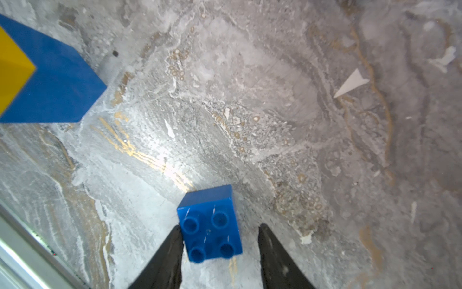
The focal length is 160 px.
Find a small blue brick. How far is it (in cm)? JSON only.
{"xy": [206, 212], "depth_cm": 8.5}
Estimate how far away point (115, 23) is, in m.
0.100
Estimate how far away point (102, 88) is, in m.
0.102
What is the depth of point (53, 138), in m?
0.111
